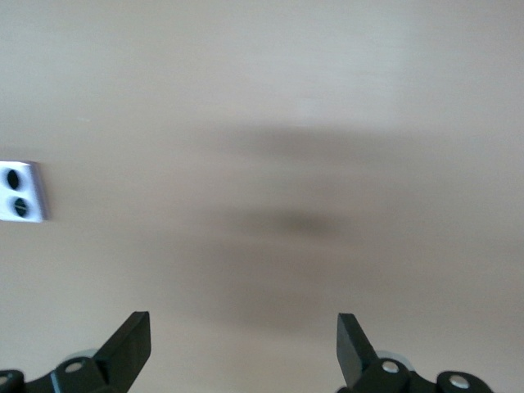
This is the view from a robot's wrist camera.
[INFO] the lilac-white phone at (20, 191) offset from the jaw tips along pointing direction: 10.7in.
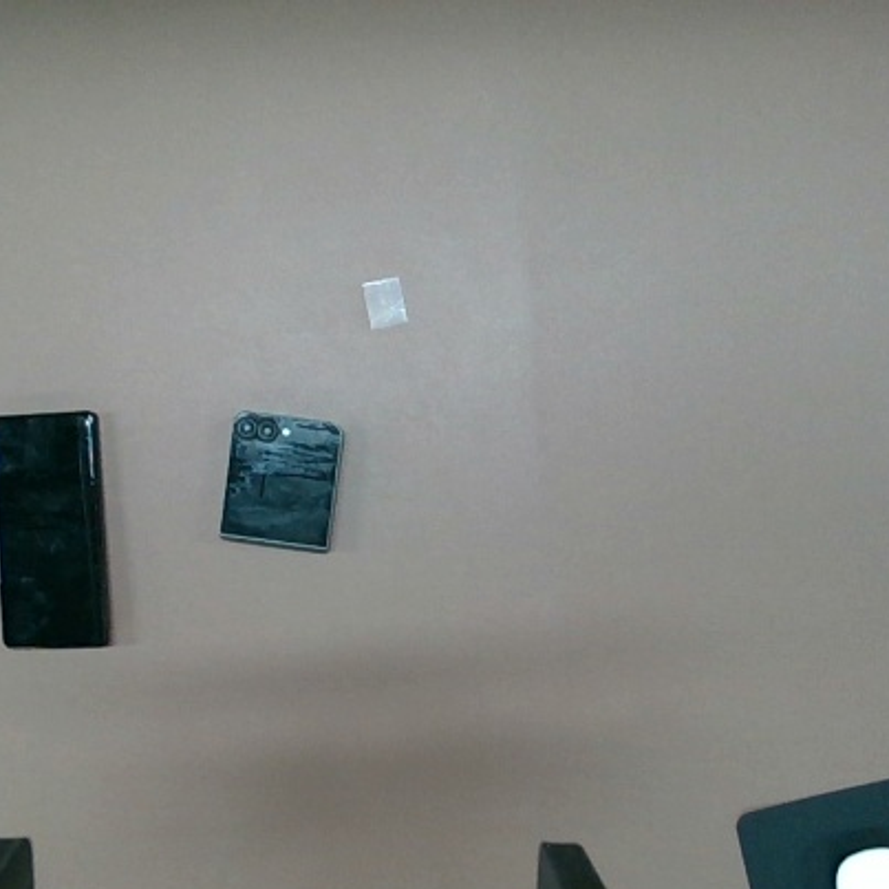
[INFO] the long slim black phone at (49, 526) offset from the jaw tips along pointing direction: 16.0in.
